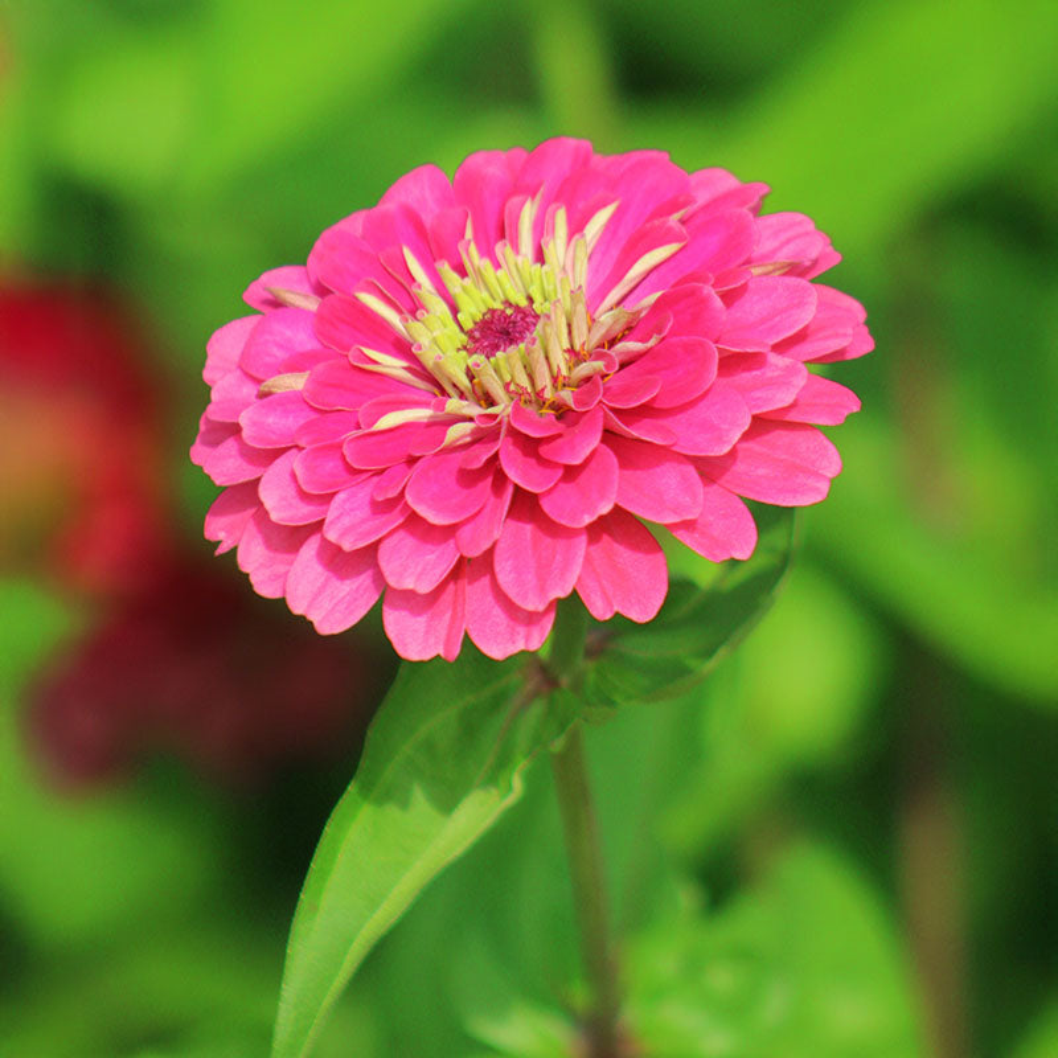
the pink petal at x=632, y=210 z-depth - 23.2 centimeters.
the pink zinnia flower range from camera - 22.7 centimeters.
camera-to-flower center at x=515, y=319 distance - 23.6 centimeters.
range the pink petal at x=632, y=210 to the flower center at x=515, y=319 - 1.9 centimeters.
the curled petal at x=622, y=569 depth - 21.0 centimeters.
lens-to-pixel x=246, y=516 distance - 22.2 centimeters.
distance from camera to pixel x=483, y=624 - 20.9 centimeters.
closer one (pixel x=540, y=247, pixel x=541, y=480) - Pixel x=541, y=480.
